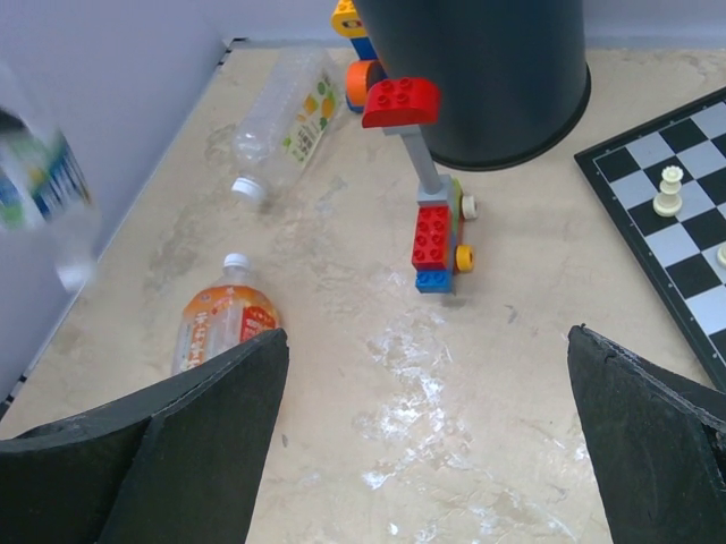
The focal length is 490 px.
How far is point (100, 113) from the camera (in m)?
0.747
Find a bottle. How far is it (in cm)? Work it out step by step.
Location: (294, 108)
Endpoints: (252, 106), (318, 144)
Span in the image = sqrt((318 - 252)^2 + (144 - 106)^2) = 76 px
Physical span: about 9.6 cm
Depth = focal length * physical span / span in the image = 490 * 9.6 / 76 = 61.9 cm
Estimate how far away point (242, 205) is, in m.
0.687
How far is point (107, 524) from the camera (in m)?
0.065
